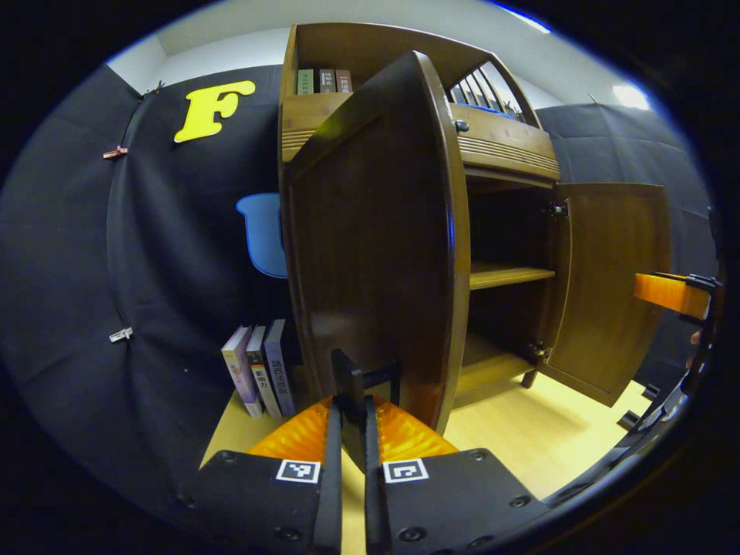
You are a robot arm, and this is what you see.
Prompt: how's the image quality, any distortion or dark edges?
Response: it's fairly clear, but the fisheye lens bends everything and the corners are black.

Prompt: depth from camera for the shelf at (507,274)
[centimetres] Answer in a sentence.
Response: The z-distance from the camera to the shelf at (507,274) is 46.7 centimetres.

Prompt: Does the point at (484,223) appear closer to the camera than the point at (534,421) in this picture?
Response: nope

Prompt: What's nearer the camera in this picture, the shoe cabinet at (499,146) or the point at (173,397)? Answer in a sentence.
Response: Between the shoe cabinet at (499,146) and the point at (173,397), the one more in the foreground is the shoe cabinet at (499,146).

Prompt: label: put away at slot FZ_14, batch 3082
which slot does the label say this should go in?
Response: slot FZ_14

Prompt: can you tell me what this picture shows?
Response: a gripper with orange fingers is in front of a brown wooden cabinet with its doors open, with some books standing nearby and black cloth behind.

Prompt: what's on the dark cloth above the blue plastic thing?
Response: a yellow letter f

